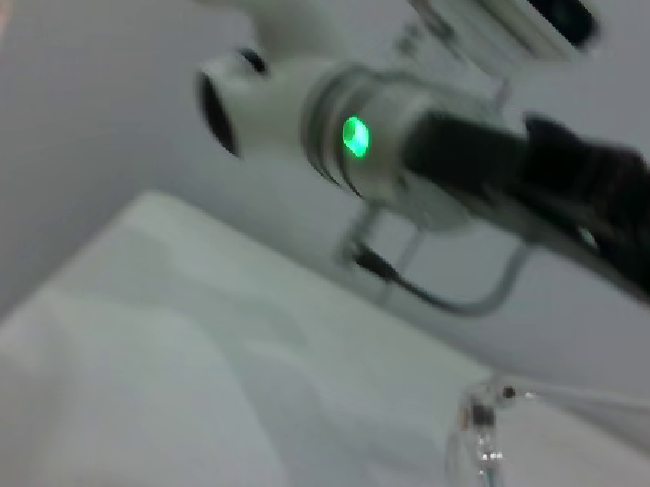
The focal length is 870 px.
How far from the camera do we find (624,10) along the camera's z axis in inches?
25.68

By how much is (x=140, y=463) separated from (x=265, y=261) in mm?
310

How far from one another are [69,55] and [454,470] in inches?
17.39

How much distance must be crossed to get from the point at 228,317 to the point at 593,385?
34.7 centimetres

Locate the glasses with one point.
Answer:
(484,460)

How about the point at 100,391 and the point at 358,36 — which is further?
the point at 358,36

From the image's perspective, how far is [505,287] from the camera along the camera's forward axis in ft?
2.42

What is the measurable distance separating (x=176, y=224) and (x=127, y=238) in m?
0.07

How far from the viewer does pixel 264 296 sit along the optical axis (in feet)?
2.16

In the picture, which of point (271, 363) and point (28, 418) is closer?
point (28, 418)

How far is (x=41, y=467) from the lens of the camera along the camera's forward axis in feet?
1.24

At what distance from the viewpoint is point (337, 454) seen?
518 millimetres

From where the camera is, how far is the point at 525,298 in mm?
739

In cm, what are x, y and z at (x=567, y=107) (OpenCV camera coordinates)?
(18.5, -10.4, 68.0)

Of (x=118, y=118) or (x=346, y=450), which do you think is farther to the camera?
(x=118, y=118)

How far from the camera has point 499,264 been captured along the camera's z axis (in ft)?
2.40

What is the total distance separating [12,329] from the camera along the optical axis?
45.5cm

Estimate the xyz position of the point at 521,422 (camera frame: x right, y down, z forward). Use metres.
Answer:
(0.155, 0.143, 0.694)
